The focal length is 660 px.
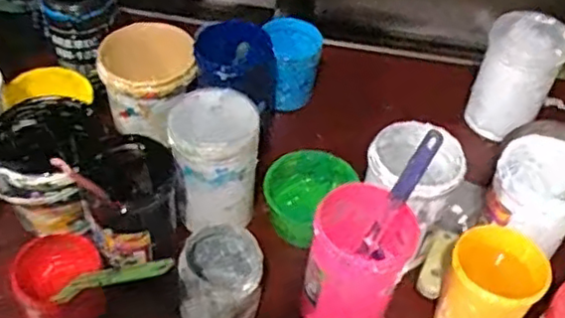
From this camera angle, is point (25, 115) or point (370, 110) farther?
point (370, 110)

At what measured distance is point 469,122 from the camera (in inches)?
39.10

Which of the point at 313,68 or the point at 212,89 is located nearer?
the point at 212,89

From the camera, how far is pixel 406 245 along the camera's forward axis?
2.216 feet

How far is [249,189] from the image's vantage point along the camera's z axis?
772 millimetres

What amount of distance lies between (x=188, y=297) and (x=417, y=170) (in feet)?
0.855

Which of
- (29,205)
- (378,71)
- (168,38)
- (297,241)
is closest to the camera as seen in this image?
(29,205)

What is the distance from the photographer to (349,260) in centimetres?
61.2

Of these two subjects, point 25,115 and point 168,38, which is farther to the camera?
point 168,38

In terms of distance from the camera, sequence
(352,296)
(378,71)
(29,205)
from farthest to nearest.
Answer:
1. (378,71)
2. (29,205)
3. (352,296)

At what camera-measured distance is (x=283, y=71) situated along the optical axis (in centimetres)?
93.1

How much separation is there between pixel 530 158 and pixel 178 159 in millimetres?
403

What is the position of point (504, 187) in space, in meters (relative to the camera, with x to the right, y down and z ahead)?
(0.237, 0.030, 0.716)

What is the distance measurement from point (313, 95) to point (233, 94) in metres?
0.277

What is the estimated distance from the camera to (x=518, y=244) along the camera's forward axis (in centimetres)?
68.4

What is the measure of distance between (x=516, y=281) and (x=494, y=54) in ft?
1.203

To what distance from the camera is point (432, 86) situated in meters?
0.994

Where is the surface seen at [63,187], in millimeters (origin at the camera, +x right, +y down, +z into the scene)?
(-241, 31, 710)

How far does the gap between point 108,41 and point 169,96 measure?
0.128m

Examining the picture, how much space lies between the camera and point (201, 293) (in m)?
0.645

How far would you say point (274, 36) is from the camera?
990 mm

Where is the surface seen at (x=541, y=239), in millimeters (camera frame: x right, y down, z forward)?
(274, 86, 714)
